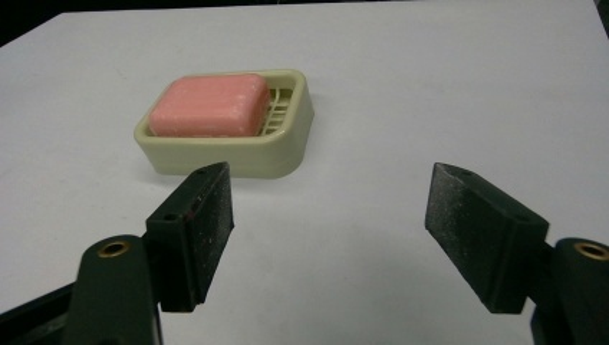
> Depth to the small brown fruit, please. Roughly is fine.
I can't tell, because I don't see any small brown fruit.
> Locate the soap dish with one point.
(237, 148)
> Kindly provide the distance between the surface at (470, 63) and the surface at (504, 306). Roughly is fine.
About 25 centimeters, straight-line.
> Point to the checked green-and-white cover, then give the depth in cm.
I can't answer that: there isn't a checked green-and-white cover in the photo.
